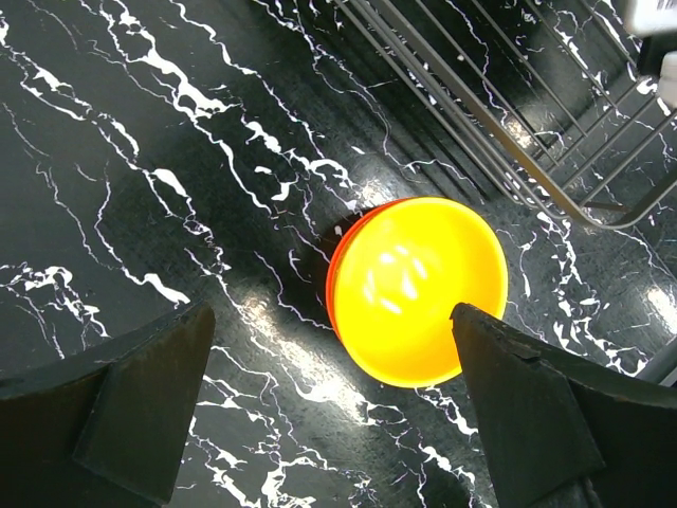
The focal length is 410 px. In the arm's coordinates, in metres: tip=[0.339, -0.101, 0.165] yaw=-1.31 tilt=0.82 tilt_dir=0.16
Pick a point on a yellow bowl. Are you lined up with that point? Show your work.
Yellow bowl: at (426, 254)
Where the gripper would land if lowered vertically: (314, 273)
Gap right in the picture ≈ 0.071 m
Gap up in the picture ≈ 0.017 m
Picture right, in the arm's axes = (cos(yaw), sin(yaw)) = (cos(-1.31), sin(-1.31)) = (0.258, -0.966)
Picture up, in the arm's axes = (-sin(yaw), cos(yaw)) = (0.966, 0.258)
Move = gap right × picture right + gap up × picture up = 0.071 × (0.258, -0.966) + 0.017 × (0.966, 0.258) = (0.035, -0.064) m
New position = tip + move = (0.339, -0.101) + (0.035, -0.064) = (0.374, -0.165) m
Length of the move = √(0.035² + (-0.064)²) = 0.073 m
Lined up (within 0.02 m)? 0.073 ≥ 0.02, so no
